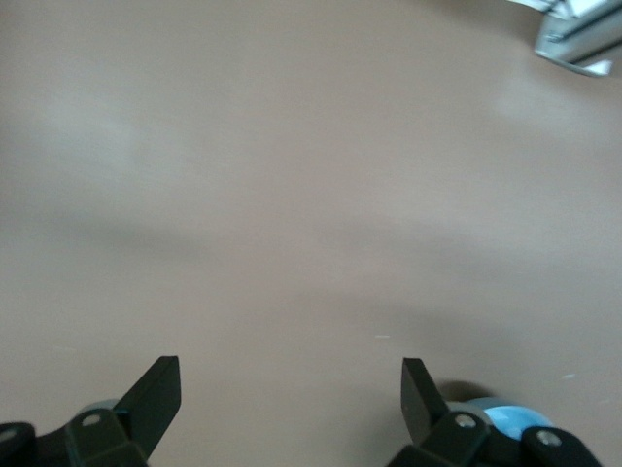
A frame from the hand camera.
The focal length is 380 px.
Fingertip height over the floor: 23 centimeters
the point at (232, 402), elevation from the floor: 0 centimeters
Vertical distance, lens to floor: 39 centimeters
